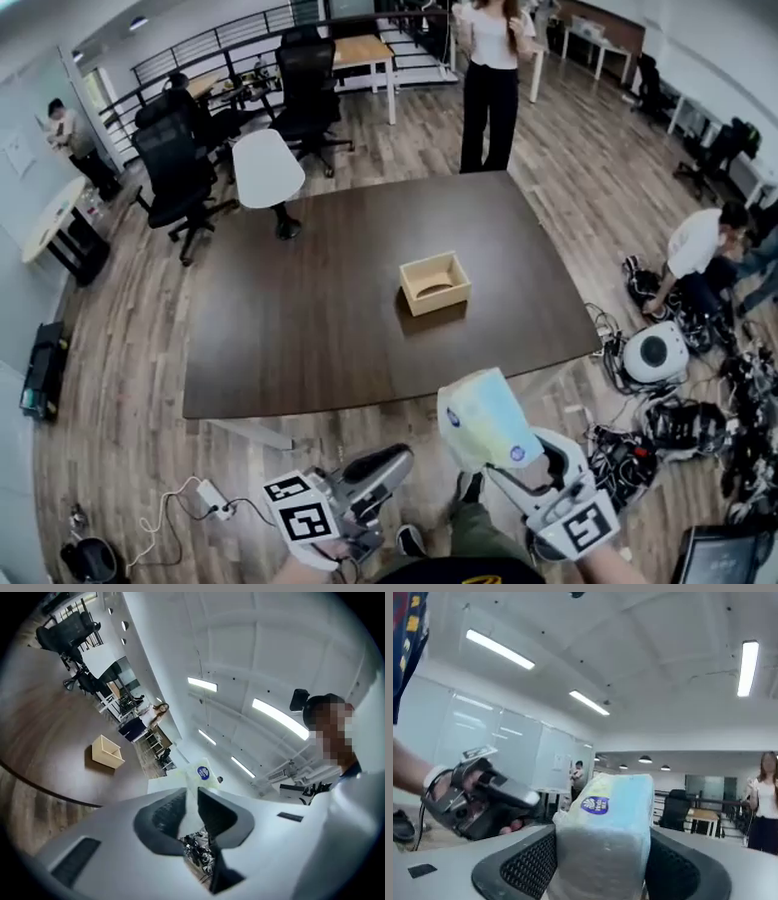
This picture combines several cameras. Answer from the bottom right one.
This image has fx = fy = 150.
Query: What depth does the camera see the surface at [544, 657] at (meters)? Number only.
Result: 3.15
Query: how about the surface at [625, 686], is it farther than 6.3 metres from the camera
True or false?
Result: False.
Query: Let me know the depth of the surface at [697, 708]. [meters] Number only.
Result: 3.34
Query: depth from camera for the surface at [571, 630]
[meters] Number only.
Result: 2.49
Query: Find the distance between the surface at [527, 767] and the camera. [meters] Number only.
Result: 3.45
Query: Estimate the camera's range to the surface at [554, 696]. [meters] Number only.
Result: 4.25
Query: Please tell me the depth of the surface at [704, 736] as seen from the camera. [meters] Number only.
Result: 3.05
